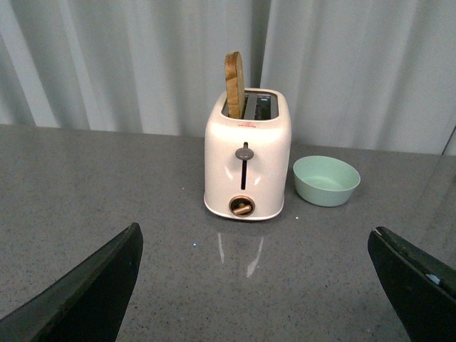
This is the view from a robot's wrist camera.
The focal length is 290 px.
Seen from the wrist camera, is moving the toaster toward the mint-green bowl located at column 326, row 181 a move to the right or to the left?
right
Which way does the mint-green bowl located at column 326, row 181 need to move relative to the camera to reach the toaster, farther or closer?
closer
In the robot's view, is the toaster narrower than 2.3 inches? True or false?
False.
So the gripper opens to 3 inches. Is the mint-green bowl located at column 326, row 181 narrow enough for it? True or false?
False.
